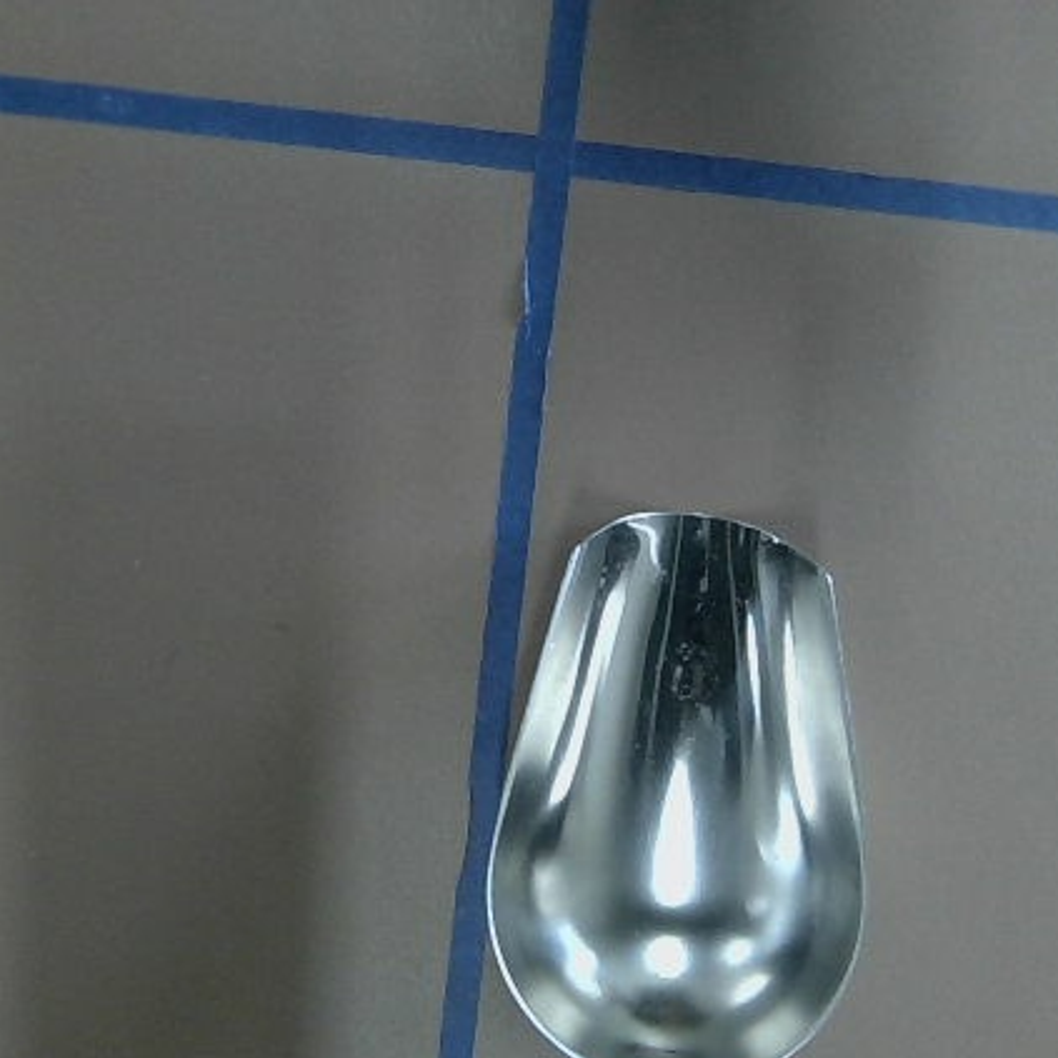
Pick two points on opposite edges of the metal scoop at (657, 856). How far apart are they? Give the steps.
Real span ≈ 10.2 cm
Endpoints: (492, 843), (864, 874)
Span in the image = √((864 − 492)² + (874 − 843)²) = 373 px
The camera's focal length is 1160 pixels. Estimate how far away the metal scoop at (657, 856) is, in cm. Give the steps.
Distance = focal length × real span / span in the image = 1160 × 10.2 / 373 = 31.7 cm
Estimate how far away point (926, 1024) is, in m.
0.344
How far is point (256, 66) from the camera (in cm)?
31.7
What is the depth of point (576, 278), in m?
0.324
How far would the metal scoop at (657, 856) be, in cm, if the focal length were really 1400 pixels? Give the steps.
Distance = focal length × real span / span in the image = 1400 × 10.2 / 373 = 38.3 cm
